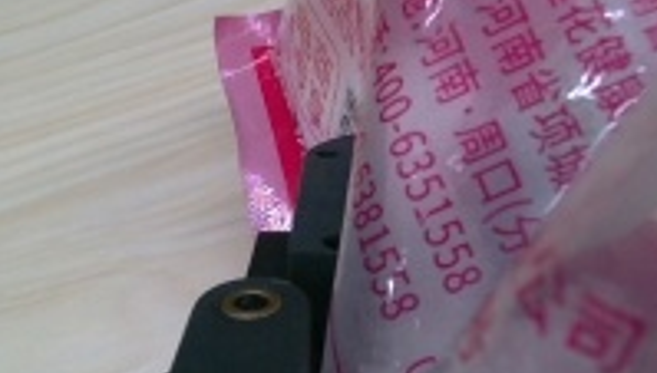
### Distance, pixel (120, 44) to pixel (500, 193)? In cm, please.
Around 19.1 cm, point to point.

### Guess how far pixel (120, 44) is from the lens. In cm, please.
Estimated at 23.9 cm.

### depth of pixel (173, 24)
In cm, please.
24.2 cm from the camera.

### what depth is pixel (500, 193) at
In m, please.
I'd say 0.075 m.

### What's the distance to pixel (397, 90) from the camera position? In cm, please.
About 8.1 cm from the camera.

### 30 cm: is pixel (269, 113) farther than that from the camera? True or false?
False.

